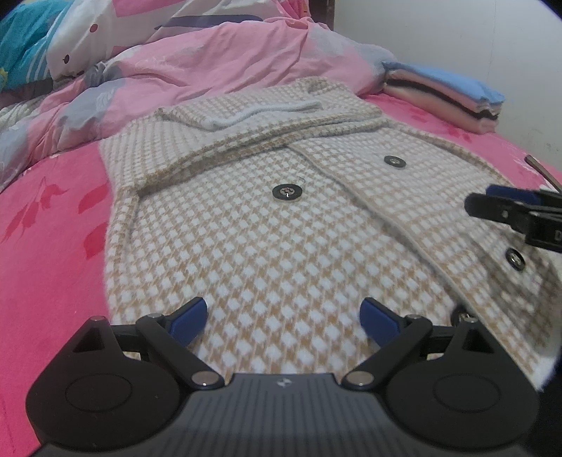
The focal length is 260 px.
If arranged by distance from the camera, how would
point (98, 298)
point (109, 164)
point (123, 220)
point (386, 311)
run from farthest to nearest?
point (109, 164), point (123, 220), point (98, 298), point (386, 311)

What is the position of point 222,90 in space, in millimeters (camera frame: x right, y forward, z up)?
(-111, 418, 276)

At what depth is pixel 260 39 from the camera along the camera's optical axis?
43.7cm

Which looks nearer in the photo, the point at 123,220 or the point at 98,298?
the point at 98,298

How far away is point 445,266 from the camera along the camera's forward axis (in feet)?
0.521

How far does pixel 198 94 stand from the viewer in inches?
16.43

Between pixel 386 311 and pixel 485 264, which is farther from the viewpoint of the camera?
pixel 485 264

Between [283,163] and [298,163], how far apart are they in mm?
16

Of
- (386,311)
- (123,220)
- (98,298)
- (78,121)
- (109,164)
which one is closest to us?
(386,311)

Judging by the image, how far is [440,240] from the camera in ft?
0.572

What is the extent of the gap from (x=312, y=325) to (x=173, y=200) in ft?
0.575

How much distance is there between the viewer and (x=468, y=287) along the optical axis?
14.8 cm

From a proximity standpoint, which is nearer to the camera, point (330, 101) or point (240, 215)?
point (240, 215)

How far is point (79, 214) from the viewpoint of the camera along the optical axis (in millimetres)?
234

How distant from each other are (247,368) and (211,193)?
0.547 ft

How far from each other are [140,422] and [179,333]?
67mm

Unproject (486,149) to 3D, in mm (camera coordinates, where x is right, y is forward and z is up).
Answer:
(410, 388, 184)

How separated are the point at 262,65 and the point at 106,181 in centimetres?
36.5

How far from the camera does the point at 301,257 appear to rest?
180 mm

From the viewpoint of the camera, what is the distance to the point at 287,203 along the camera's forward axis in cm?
22.4

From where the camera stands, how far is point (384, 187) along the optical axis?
0.225m

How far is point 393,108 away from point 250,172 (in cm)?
44.9

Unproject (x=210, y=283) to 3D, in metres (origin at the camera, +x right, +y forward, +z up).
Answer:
(-0.048, 0.166, -0.028)
